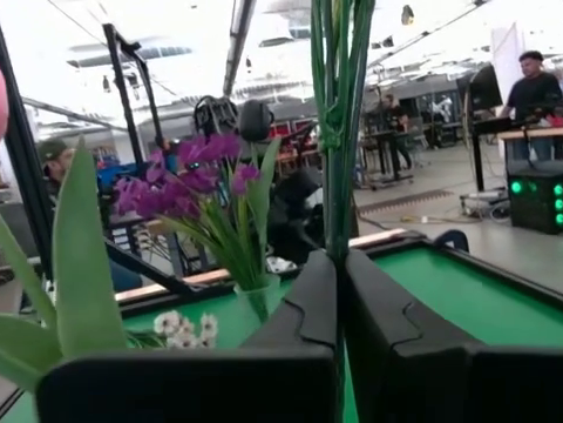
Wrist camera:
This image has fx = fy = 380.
Question: Quick one: depth of the point at <388, 87>?
Answer: 5.55 m.

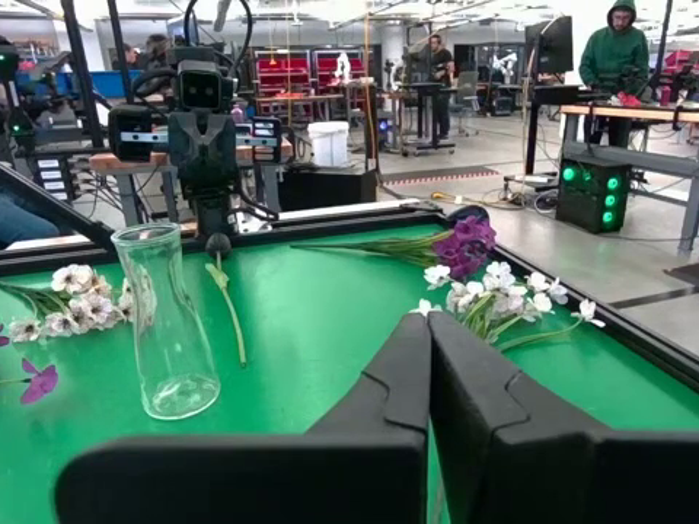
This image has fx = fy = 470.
Question: Quick one: depth of the point at <487, 444>?
Answer: 0.06 m.

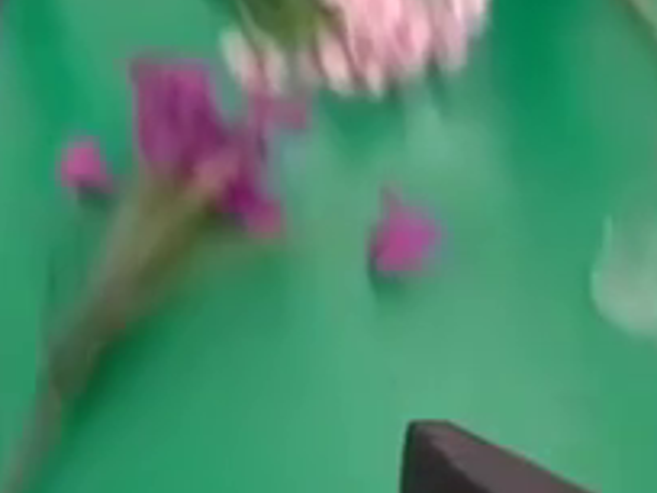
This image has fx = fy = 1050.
Question: Quick one: depth of the point at <217, 368>?
Answer: 0.44 m.

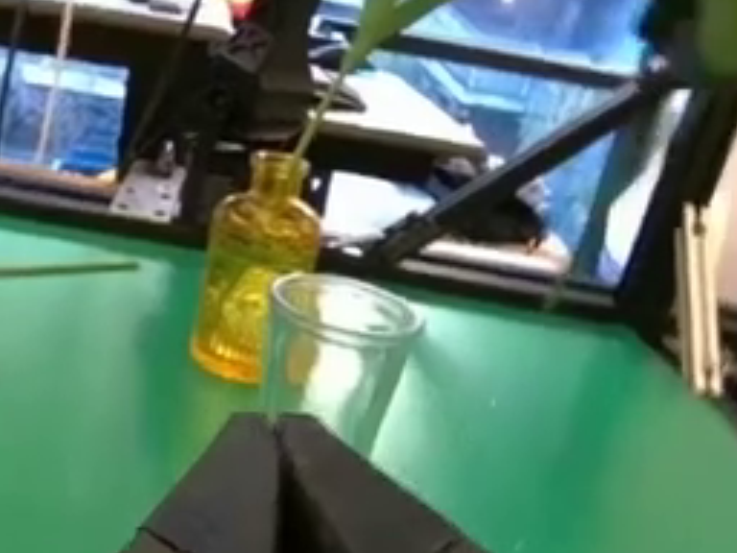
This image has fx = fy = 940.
Question: Quick one: depth of the point at <706, 404>?
Answer: 0.72 m.

